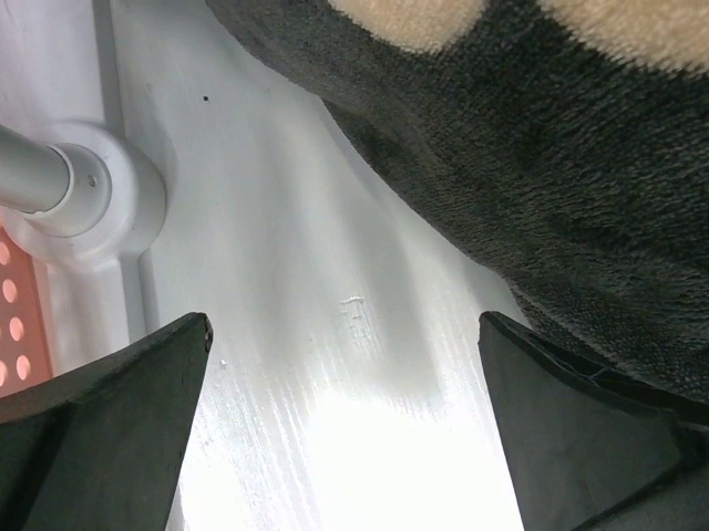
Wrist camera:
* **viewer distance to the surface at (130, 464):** 9.5 centimetres
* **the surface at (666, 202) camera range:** 8.7 centimetres
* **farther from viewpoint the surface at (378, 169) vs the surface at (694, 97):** the surface at (378, 169)
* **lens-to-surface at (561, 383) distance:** 9.2 centimetres
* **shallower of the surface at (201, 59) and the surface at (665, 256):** the surface at (665, 256)
